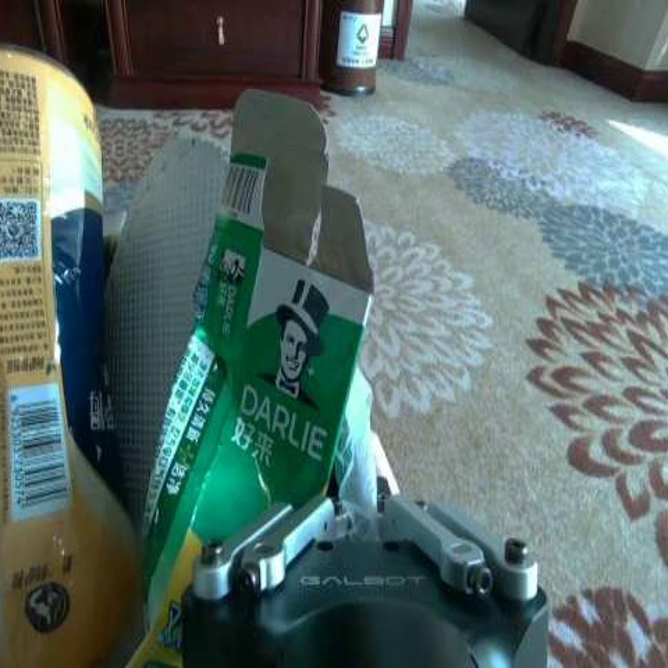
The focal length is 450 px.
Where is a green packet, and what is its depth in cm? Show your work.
Pixel: (266, 372)
Edges: (178, 374), (344, 412)
Size in the image = √((344 - 178)² + (412 - 374)²) = 170 px
Physical size ≈ 5.5 cm
Depth = focal length × physical size / size in the image = 450 × 5.5 / 170 = 14.6 cm
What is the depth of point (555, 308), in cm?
83.0
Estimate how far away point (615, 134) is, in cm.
154.5
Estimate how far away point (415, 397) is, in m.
0.648
